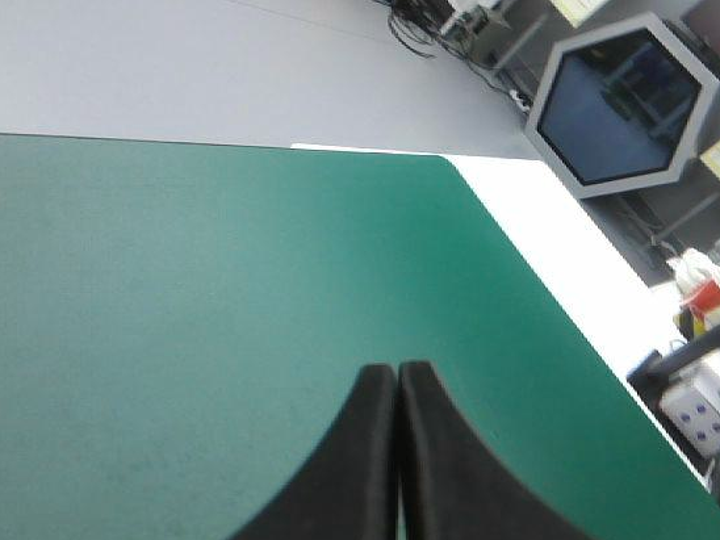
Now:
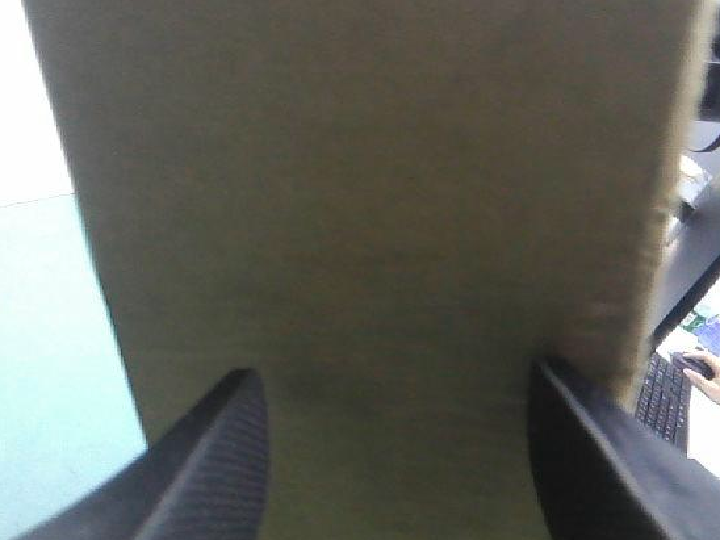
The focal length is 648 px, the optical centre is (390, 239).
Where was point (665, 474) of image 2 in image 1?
on the gripper
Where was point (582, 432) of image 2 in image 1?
on the gripper
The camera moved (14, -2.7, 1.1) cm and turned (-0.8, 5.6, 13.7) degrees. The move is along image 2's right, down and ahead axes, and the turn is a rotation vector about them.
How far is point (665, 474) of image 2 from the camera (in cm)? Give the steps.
Same point in image 1: it moves with the camera, so can't triangulate
Depth by eye ≈ 7.8 cm
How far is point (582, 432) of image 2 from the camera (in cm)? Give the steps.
Same point in image 1: it moves with the camera, so can't triangulate
Depth by eye ≈ 9.0 cm
